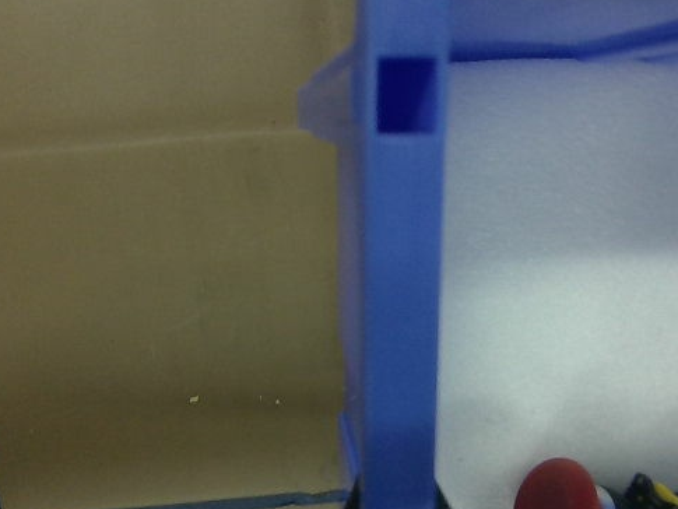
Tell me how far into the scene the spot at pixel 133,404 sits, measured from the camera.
around 15.6 in
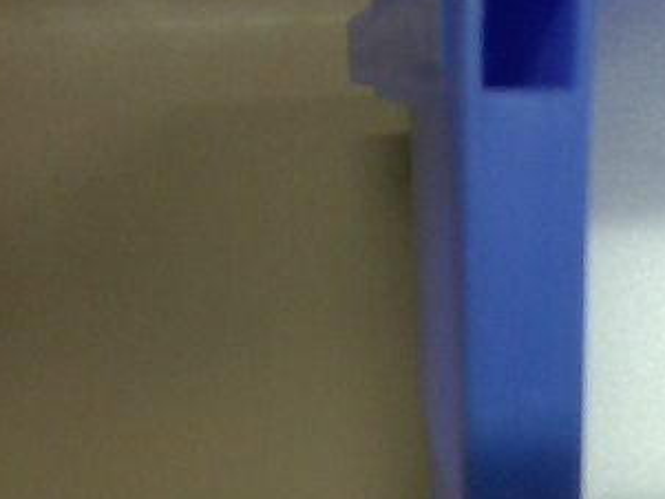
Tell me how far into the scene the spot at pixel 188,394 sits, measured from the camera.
around 10.4 in
